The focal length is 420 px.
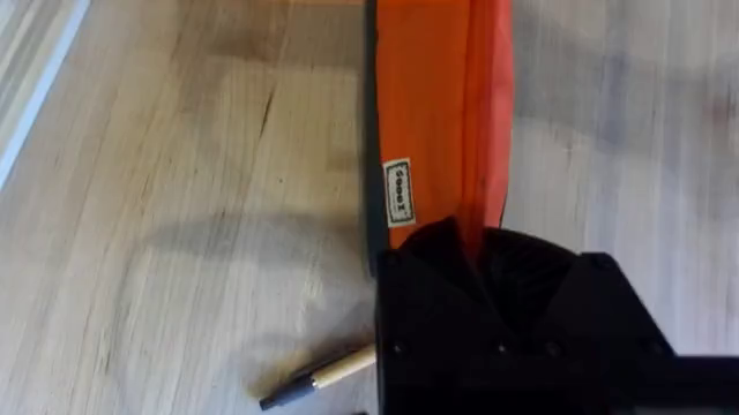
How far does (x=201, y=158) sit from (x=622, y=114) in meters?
0.30

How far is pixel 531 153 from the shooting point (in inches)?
11.58

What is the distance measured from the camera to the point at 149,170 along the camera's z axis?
0.26m

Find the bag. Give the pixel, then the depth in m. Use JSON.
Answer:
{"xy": [433, 104], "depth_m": 0.214}

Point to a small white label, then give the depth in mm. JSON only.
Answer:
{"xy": [397, 191], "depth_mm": 230}

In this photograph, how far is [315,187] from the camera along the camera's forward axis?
10.67 inches

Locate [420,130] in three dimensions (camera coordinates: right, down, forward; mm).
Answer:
(29, -42, 219)

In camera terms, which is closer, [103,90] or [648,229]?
[103,90]

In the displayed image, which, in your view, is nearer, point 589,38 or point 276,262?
point 276,262

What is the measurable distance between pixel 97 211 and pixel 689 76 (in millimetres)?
428

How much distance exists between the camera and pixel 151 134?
0.26 metres

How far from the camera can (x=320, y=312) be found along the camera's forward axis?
258mm

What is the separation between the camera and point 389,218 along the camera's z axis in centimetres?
23.4

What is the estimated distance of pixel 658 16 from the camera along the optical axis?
32.8cm

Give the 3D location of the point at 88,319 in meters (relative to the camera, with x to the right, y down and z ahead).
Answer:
(-0.160, 0.062, 0.242)

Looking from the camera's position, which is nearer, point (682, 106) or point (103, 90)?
point (103, 90)

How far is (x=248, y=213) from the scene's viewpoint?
0.863 ft

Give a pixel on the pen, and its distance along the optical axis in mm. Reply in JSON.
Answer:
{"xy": [318, 378], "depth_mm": 244}

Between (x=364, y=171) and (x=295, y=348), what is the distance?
119 millimetres

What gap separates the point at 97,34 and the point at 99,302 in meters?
0.17
